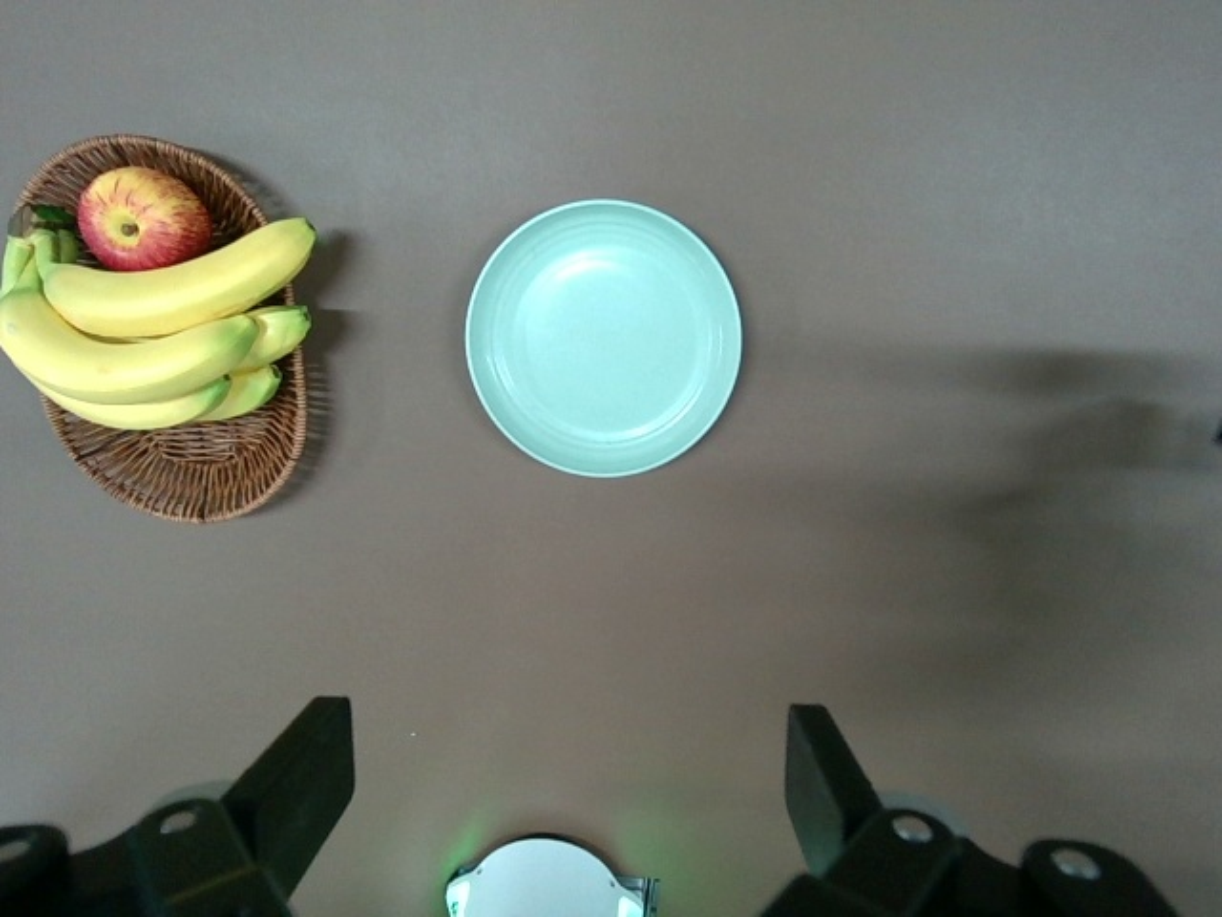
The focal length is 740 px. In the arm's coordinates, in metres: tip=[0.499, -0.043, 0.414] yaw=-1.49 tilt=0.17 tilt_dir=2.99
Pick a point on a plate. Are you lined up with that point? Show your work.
Plate: at (604, 325)
Spot straight below the gripper: (624, 412)
Offset right in the image ≈ -0.014 m
Offset up in the image ≈ 0.064 m
Image right, in the arm's axes = (cos(yaw), sin(yaw)) = (cos(-1.49), sin(-1.49)) = (0.081, -0.997)
Image up, in the arm's axes = (-sin(yaw), cos(yaw)) = (0.997, 0.081)
Move = offset right × image right + offset up × image up = -0.014 × (0.081, -0.997) + 0.064 × (0.997, 0.081) = (0.063, 0.019) m
Goal = tip + move = (0.499, -0.043) + (0.063, 0.019) = (0.562, -0.024) m
Distance to move = √(0.063² + 0.019²) = 0.066 m
Lined up (within 0.02 m)? 0.066 ≥ 0.02, so no
